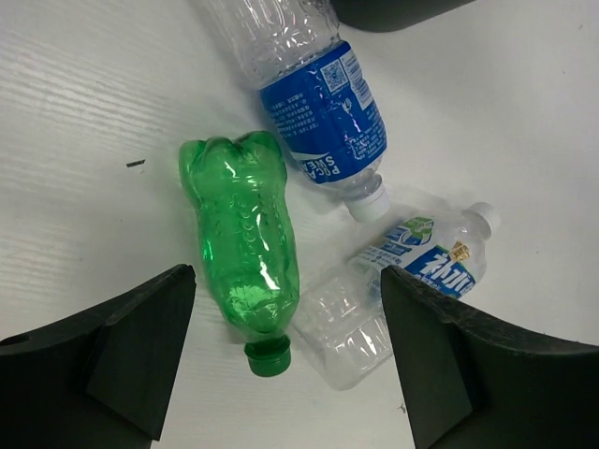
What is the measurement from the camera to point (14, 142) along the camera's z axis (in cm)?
19.6

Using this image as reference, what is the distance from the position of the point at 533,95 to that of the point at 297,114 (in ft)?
0.961

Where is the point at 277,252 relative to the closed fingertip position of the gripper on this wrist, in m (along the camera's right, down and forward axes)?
(-0.009, -0.003, 0.068)

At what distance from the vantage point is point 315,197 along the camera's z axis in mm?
281

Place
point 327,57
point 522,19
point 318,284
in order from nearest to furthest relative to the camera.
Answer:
point 327,57 → point 318,284 → point 522,19

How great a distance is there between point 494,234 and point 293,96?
0.919 ft

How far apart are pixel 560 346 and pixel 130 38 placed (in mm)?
245

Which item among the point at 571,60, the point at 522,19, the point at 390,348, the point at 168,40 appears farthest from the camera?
the point at 571,60

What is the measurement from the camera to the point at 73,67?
0.202 meters

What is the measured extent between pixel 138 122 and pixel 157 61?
3.8cm

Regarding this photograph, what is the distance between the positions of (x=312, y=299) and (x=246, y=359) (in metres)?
0.071

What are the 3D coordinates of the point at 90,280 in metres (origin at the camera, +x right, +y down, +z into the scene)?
(-0.131, 0.031, 0.224)

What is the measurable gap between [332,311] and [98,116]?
188 millimetres

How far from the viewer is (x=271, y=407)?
298 millimetres

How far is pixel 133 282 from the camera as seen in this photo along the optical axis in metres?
0.235

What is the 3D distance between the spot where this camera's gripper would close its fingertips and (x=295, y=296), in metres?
0.083

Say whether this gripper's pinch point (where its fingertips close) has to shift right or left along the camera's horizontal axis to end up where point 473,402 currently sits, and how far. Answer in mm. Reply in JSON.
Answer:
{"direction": "right", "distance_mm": 39}

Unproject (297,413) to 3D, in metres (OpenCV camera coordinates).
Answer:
(-0.004, 0.157, 0.310)

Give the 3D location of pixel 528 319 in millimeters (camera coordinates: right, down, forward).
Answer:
(269, 107, 432)

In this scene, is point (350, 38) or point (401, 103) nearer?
point (350, 38)

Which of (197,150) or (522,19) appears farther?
(522,19)

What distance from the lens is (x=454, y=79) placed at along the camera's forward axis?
1.048 ft

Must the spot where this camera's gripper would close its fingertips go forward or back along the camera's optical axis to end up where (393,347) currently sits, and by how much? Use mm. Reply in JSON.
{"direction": "back", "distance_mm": 22}

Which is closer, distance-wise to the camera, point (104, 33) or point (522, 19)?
point (104, 33)

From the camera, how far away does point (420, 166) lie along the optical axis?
1.050ft

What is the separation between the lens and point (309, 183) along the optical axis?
0.277 meters

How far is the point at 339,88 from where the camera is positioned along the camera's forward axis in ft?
0.668
